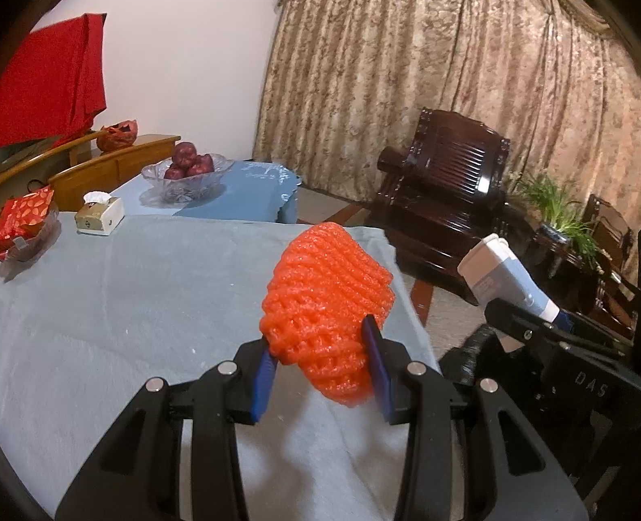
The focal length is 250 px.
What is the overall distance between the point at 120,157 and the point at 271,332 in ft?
4.514

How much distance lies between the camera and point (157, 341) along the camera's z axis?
24.8cm

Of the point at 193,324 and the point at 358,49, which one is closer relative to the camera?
the point at 193,324

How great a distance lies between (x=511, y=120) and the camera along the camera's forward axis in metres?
1.246

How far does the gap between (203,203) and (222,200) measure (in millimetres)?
54

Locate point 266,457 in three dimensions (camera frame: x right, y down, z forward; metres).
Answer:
(-0.049, 0.180, 0.172)

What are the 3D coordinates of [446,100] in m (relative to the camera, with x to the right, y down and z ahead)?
(0.944, -1.206, 1.410)

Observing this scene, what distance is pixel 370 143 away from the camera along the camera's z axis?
193.2 centimetres

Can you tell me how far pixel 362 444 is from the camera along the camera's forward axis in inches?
7.64

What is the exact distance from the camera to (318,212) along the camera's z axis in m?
1.879

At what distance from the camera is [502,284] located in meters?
0.125

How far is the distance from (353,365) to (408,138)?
203.7 centimetres

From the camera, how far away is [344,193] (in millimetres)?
2244

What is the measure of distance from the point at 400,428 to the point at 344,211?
184.7 cm

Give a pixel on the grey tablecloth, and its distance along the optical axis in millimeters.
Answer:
(118, 304), 273 millimeters

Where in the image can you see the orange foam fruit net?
[326, 304]

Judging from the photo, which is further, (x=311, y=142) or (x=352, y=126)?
(x=311, y=142)

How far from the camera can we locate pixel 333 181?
2233mm

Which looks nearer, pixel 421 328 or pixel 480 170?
pixel 421 328
